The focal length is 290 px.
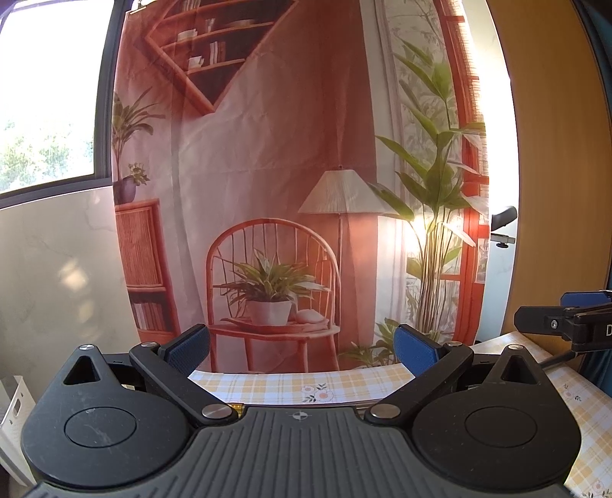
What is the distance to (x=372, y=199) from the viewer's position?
2.527 feet

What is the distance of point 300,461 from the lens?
0.148ft

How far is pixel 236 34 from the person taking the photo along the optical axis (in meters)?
0.66

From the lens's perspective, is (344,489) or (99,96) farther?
(99,96)

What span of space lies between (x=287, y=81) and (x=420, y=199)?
50.5 centimetres

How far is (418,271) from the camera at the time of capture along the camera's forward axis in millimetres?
814

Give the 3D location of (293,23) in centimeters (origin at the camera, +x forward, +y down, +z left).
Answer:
(64.2, -70.4, 2.5)

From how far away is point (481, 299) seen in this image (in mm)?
816

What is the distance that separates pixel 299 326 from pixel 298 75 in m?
0.75

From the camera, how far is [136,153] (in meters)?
0.76

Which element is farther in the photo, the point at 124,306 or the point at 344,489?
the point at 124,306

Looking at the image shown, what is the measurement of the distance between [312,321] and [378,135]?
584 mm

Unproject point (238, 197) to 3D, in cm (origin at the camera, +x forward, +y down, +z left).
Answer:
(78.7, -17.5, 17.9)

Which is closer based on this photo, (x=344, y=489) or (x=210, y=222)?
(x=344, y=489)

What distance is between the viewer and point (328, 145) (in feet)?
2.42

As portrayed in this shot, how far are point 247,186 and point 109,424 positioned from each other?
0.78 metres

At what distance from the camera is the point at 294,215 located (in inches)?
31.24
